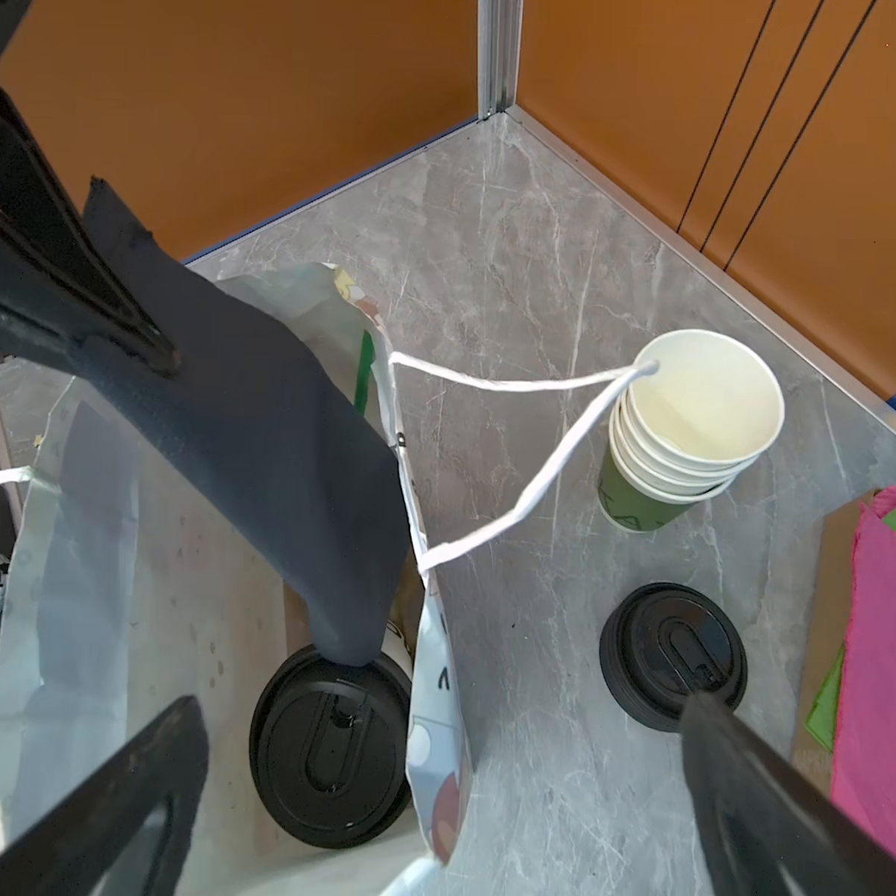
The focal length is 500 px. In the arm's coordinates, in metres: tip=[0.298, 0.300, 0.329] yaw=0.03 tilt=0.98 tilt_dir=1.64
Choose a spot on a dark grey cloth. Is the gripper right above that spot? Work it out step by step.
Dark grey cloth: at (269, 434)
Going straight down, the gripper lands at: (448, 726)
Error right in the image ≈ -0.053 m
Error up in the image ≈ 0.073 m
Image right, in the arm's axes = (cos(yaw), sin(yaw)) = (cos(0.03), sin(0.03)) = (1.000, 0.030)
Image up, in the arm's axes = (-sin(yaw), cos(yaw)) = (-0.030, 1.000)
Move = error right * image right + error up * image up = -0.053 * (1.000, 0.030) + 0.073 * (-0.030, 1.000) = (-0.055, 0.071) m
Goal = tip + move = (0.298, 0.300) + (-0.055, 0.071) = (0.243, 0.371) m
Length of the move = sqrt((-0.055)^2 + 0.071^2) = 0.090 m
Lined up (within 0.02 m)? 0.090 >= 0.02, so no
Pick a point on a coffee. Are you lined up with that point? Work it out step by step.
Coffee: at (333, 745)
Going straight down, the gripper lands at: (448, 726)
Error right in the image ≈ -0.059 m
Error up in the image ≈ -0.005 m
Image right, in the arm's axes = (cos(yaw), sin(yaw)) = (cos(0.03), sin(0.03)) = (1.000, 0.030)
Image up, in the arm's axes = (-sin(yaw), cos(yaw)) = (-0.030, 1.000)
Move = error right * image right + error up * image up = -0.059 * (1.000, 0.030) + (-0.005) * (-0.030, 1.000) = (-0.059, -0.007) m
Goal = tip + move = (0.298, 0.300) + (-0.059, -0.007) = (0.239, 0.293) m
Length of the move = sqrt((-0.059)^2 + (-0.007)^2) = 0.059 m
Lined up (within 0.02 m)? 0.059 >= 0.02, so no
